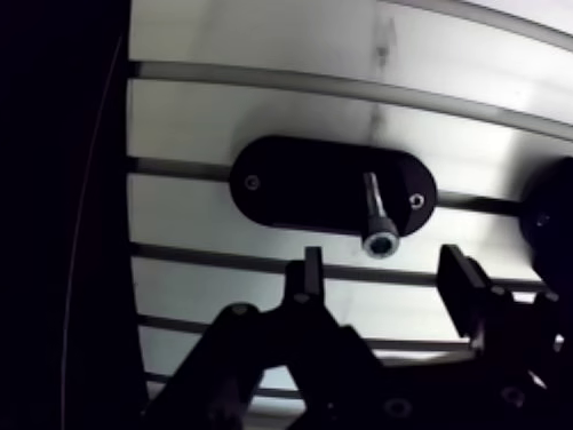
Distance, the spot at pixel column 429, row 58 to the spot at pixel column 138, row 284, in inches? 8 in
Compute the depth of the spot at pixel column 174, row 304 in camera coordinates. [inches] 10 in
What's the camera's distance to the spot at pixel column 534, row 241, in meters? 0.22 m
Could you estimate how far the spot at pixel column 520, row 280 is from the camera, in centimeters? 25 cm
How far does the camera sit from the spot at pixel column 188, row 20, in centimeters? 19 cm
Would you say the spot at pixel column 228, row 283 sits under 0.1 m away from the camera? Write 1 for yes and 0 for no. 0
